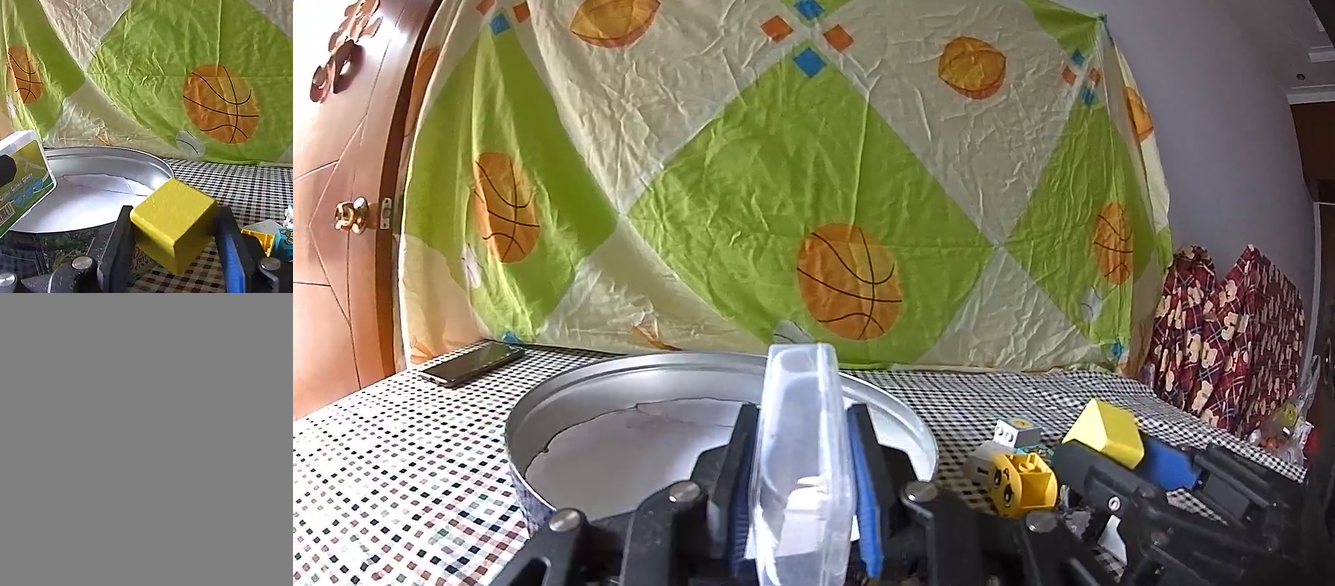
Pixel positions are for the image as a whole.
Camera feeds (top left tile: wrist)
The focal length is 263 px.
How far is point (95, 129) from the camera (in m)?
0.614
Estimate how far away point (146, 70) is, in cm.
53.4
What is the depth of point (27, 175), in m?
0.160
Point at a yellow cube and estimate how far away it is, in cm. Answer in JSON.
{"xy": [176, 227], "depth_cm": 9.5}
